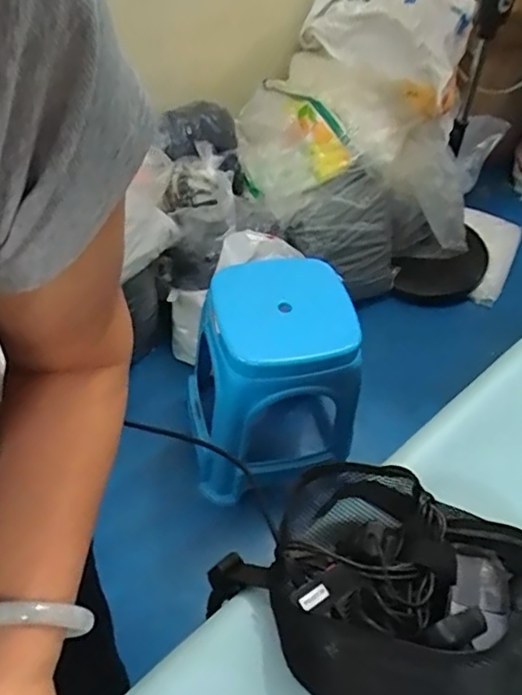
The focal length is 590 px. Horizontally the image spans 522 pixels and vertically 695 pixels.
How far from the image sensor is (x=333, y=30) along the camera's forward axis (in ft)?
4.682

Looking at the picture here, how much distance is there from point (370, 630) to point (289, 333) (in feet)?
2.302

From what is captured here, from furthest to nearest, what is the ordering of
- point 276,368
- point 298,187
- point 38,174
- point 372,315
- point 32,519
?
point 372,315
point 298,187
point 276,368
point 32,519
point 38,174

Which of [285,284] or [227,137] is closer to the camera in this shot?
[285,284]

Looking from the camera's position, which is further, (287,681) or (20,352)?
(287,681)

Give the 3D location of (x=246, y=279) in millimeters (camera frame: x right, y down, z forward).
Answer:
(-28, -135, 1178)

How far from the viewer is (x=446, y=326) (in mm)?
1641

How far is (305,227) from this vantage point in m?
1.475

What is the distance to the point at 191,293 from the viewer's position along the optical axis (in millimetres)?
1446

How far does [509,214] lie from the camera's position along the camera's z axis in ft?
6.838

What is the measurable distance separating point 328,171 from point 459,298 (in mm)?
578

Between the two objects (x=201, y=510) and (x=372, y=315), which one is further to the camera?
(x=372, y=315)

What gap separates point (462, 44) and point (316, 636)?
51.46 inches

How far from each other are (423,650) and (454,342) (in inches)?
50.02

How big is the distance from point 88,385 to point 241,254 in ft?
3.088

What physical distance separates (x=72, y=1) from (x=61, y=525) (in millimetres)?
261

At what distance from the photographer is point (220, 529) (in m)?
1.316

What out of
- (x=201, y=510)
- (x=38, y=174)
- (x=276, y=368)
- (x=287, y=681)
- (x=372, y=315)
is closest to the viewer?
(x=38, y=174)

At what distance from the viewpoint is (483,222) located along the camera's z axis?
187.1 cm

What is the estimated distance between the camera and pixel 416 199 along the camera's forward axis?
5.103 ft

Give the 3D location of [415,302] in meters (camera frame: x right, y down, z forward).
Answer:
(0.455, -0.132, 1.732)

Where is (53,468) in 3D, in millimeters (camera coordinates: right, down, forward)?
(-120, 70, 340)

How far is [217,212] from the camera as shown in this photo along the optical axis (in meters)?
1.408
